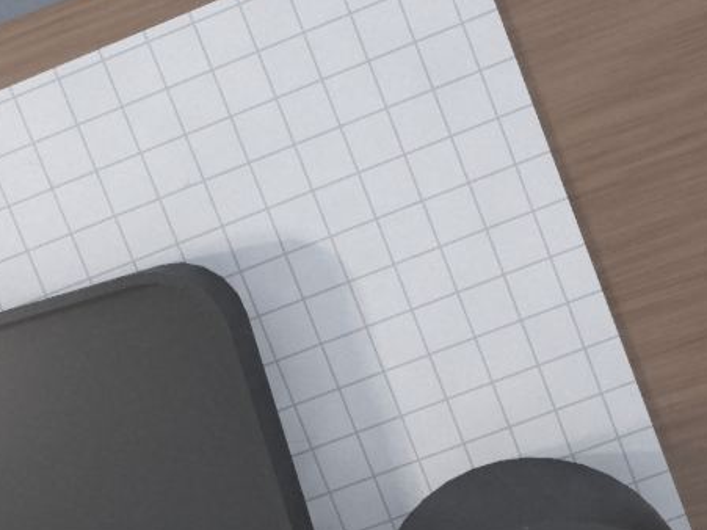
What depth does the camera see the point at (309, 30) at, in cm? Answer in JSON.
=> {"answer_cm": 24.3}
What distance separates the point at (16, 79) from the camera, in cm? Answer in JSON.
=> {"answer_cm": 25.3}
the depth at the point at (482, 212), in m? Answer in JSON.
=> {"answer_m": 0.246}
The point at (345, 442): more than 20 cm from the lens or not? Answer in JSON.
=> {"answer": true}
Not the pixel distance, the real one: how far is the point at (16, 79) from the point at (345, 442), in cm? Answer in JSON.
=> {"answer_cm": 17.2}
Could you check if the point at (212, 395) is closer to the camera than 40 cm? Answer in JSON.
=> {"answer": true}
